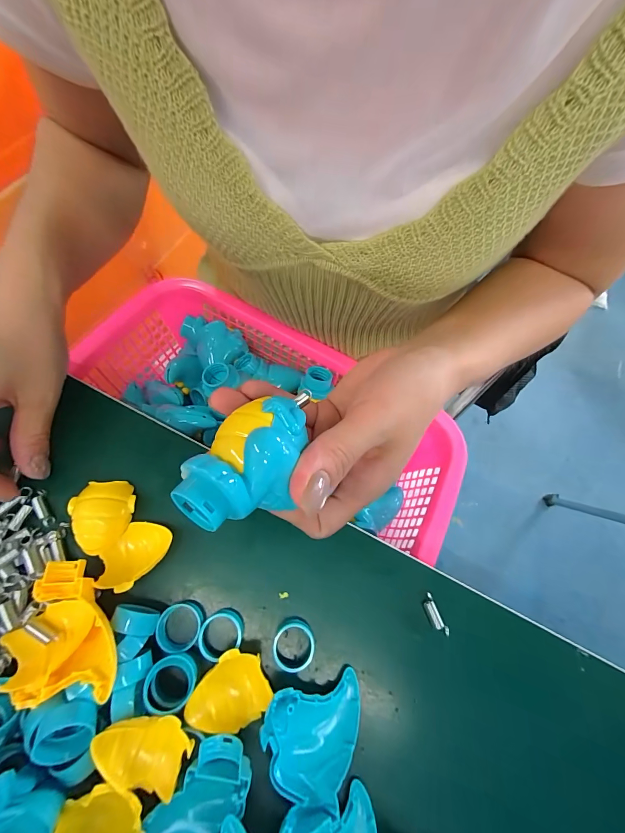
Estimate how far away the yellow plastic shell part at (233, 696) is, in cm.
19.0
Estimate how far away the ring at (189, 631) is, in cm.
20.4
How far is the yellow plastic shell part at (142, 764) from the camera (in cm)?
16.9
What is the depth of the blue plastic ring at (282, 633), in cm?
20.6
